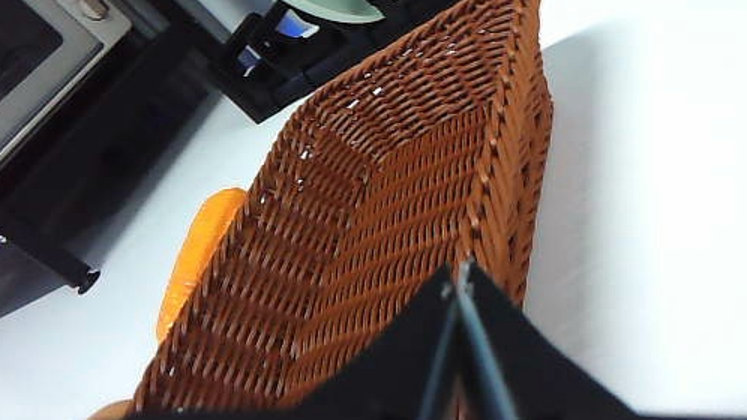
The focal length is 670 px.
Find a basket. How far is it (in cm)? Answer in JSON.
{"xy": [405, 171], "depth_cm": 41.6}
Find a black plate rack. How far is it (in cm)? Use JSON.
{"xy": [264, 69], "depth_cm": 74.0}
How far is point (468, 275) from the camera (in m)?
0.12
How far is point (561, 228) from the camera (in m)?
0.31
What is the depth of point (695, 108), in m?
0.31
